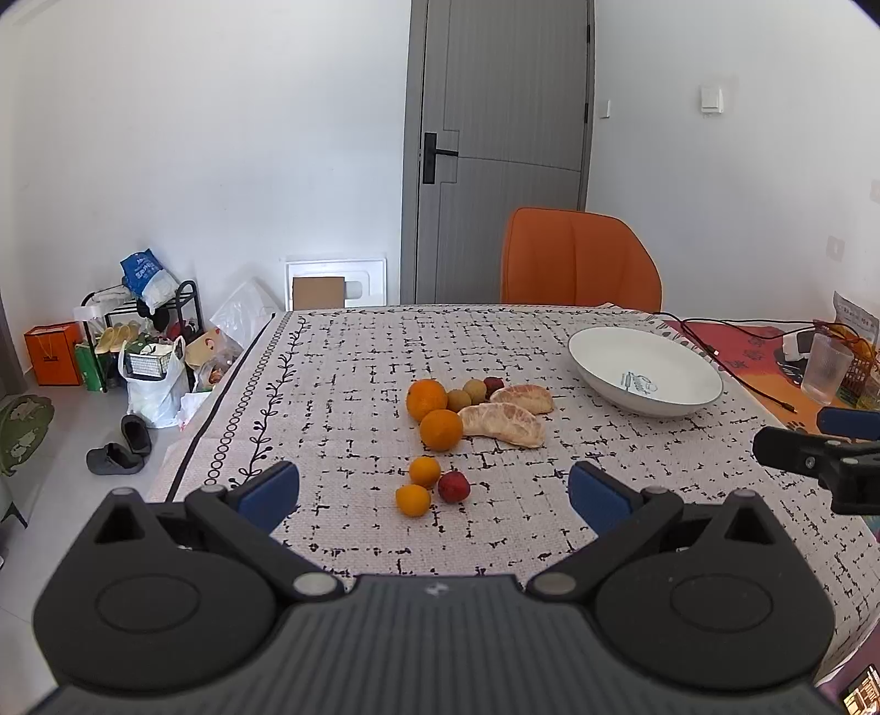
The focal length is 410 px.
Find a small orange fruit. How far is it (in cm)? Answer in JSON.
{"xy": [413, 500], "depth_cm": 28.3}
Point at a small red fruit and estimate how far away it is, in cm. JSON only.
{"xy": [454, 487], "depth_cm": 29.5}
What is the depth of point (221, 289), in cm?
176.5
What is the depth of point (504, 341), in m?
0.567
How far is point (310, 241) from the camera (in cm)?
174.7
